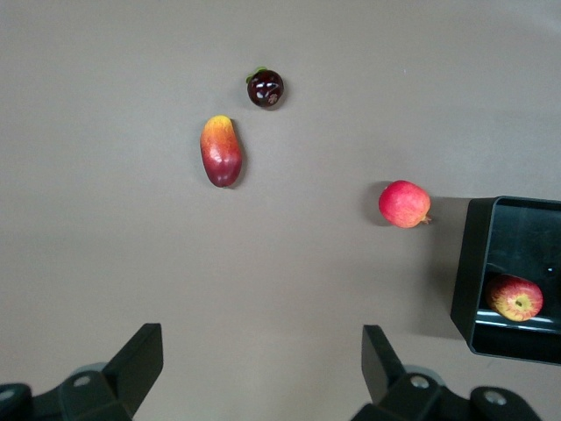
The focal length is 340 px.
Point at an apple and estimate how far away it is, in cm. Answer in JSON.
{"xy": [514, 298], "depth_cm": 52.8}
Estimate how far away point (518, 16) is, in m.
0.543
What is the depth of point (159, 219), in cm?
64.6
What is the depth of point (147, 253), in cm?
65.6
